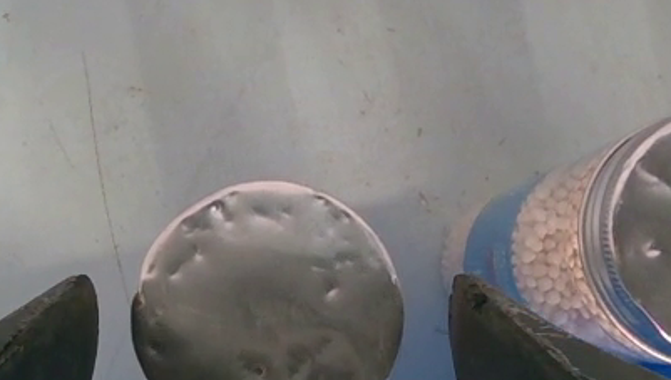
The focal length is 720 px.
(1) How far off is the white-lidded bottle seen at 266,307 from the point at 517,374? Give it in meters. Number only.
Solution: 0.055
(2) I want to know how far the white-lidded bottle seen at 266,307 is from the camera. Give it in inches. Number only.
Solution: 5.8
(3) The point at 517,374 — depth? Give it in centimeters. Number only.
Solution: 11.0
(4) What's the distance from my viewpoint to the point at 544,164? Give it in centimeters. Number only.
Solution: 31.5
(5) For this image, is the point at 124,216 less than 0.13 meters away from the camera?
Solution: No
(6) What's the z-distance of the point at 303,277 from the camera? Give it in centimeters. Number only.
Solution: 14.8
